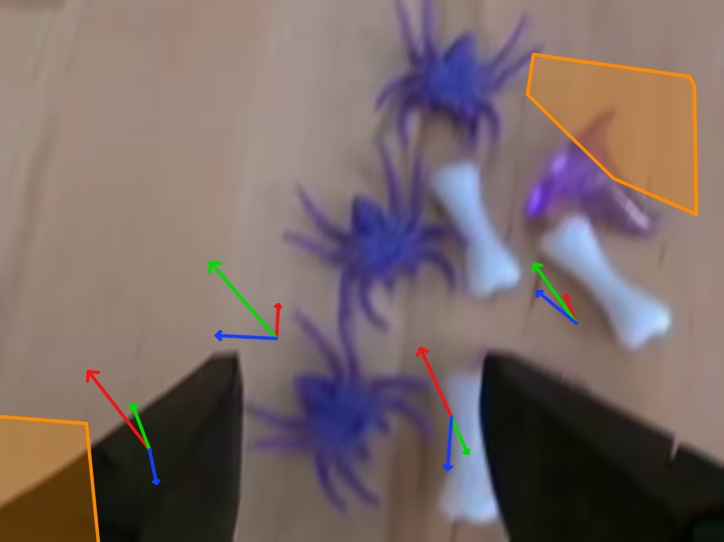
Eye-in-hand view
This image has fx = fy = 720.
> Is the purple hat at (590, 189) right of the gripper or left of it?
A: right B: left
A
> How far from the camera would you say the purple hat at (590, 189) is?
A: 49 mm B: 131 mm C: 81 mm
B
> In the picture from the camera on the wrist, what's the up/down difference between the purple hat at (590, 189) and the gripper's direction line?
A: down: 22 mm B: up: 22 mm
B
